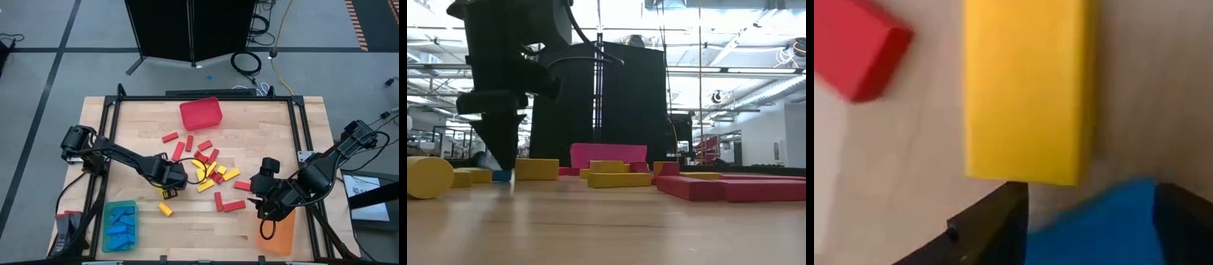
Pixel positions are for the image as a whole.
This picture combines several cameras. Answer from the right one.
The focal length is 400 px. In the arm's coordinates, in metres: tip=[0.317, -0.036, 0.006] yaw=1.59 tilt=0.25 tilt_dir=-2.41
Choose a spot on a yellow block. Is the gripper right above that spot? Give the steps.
Yellow block: at (1028, 55)
Spot straight below the gripper: (1100, 192)
Gap right in the picture ≈ -0.015 m
Gap up in the picture ≈ 0.039 m
Picture right, in the arm's axes = (cos(yaw), sin(yaw)) = (cos(1.59), sin(1.59)) = (-0.019, 1.000)
Picture up, in the arm's axes = (-sin(yaw), cos(yaw)) = (-1.000, -0.019)
Move = gap right * picture right + gap up * picture up = -0.015 * (-0.019, 1.000) + 0.039 * (-1.000, -0.019) = (-0.039, -0.016) m
Target = tip + move = (0.317, -0.036) + (-0.039, -0.016) = (0.278, -0.052) m
Distance to move = sqrt((-0.039)^2 + (-0.016)^2) = 0.042 m
Lined up (within 0.02 m)? 0.042 >= 0.02, so no
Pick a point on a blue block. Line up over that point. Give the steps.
Blue block: at (1086, 248)
Spot straight below the gripper: (1100, 192)
Gap right in the picture ≈ -0.003 m
Gap up in the picture ≈ -0.016 m
Picture right, in the arm's axes = (cos(yaw), sin(yaw)) = (cos(1.59), sin(1.59)) = (-0.019, 1.000)
Picture up, in the arm's axes = (-sin(yaw), cos(yaw)) = (-1.000, -0.019)
Move = gap right * picture right + gap up * picture up = -0.003 * (-0.019, 1.000) + (-0.016) * (-1.000, -0.019) = (0.016, -0.003) m
Target = tip + move = (0.317, -0.036) + (0.016, -0.003) = (0.333, -0.039) m
Distance to move = sqrt(0.016^2 + (-0.003)^2) = 0.016 m
Lined up to begin with (within 0.02 m)? 0.016 < 0.02, so yes
